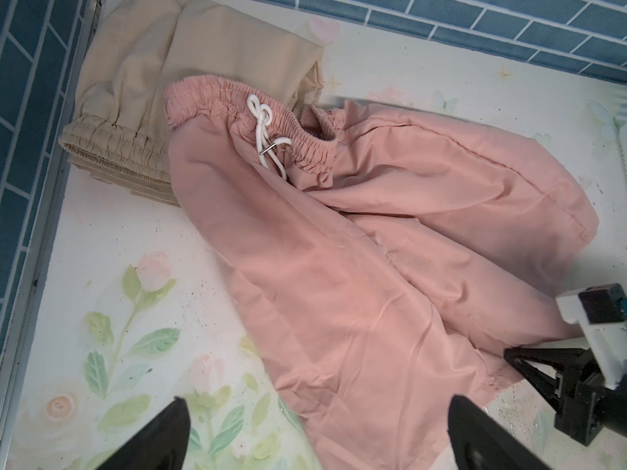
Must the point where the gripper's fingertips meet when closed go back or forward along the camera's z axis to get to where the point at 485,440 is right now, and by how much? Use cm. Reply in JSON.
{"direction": "back", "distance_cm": 2.3}

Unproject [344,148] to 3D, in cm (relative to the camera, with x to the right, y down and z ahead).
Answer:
(4.3, -11.2, 38.1)

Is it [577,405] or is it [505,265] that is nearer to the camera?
[577,405]

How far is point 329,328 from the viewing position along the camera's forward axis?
31.5 centimetres

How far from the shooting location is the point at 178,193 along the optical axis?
0.973ft

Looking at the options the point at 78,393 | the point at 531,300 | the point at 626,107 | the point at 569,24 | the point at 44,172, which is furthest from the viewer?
the point at 626,107

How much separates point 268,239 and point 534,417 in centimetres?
45.0

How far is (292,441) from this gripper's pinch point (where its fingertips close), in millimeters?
278

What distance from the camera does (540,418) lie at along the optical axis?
1.189ft

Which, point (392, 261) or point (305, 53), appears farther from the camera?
point (305, 53)

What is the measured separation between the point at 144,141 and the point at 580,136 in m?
0.752

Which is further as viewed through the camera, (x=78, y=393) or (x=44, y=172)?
(x=44, y=172)

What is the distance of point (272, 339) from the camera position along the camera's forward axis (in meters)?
0.316

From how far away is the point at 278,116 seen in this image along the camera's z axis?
1.058ft

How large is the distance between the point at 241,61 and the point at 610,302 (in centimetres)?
46.7

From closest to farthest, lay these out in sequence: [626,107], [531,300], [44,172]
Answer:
[531,300] < [44,172] < [626,107]

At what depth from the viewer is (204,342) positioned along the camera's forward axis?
0.314m

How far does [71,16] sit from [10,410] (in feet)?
1.630

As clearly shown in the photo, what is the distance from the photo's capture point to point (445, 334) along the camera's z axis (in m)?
0.322

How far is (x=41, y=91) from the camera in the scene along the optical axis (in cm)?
37.4

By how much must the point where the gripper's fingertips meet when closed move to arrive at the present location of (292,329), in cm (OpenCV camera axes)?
(-2.7, 5.2, 22.5)

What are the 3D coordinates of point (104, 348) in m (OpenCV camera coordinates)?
(-0.237, 0.121, 0.295)

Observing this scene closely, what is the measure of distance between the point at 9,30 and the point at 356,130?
1.409 ft

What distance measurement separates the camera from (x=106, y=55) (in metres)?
0.321

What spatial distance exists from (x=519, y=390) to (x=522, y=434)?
0.054 metres

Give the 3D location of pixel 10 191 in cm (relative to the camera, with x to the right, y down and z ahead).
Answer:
(-36.7, -4.9, 33.1)

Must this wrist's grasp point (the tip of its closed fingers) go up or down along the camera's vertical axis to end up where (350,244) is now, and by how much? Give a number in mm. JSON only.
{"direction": "up", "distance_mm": 46}
